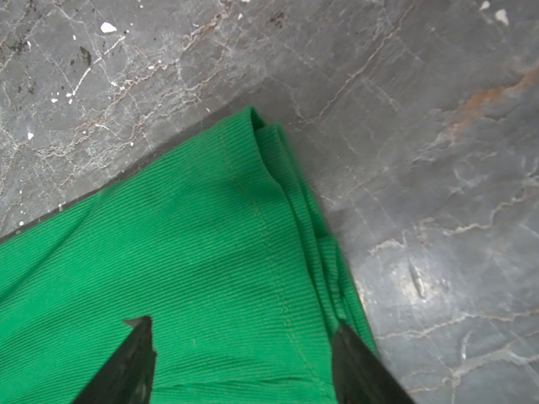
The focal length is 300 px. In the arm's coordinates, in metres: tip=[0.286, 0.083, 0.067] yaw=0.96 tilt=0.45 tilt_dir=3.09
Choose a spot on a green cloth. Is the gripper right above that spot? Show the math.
Green cloth: pixel (201, 245)
Going straight down, the gripper lands at: (270, 267)
Gap right in the image ≈ -0.037 m
Gap up in the image ≈ 0.007 m
Image right, in the arm's axes = (cos(yaw), sin(yaw)) = (cos(0.96), sin(0.96)) = (0.574, 0.819)
Image up, in the arm's axes = (-sin(yaw), cos(yaw)) = (-0.819, 0.574)
Move = gap right × image right + gap up × image up = -0.037 × (0.574, 0.819) + 0.007 × (-0.819, 0.574) = (-0.027, -0.026) m
New position = tip + move = (0.286, 0.083) + (-0.027, -0.026) = (0.259, 0.057) m
Distance to move = √((-0.027)² + (-0.026)²) = 0.037 m
Lined up (within 0.02 m)? 0.037 ≥ 0.02, so no
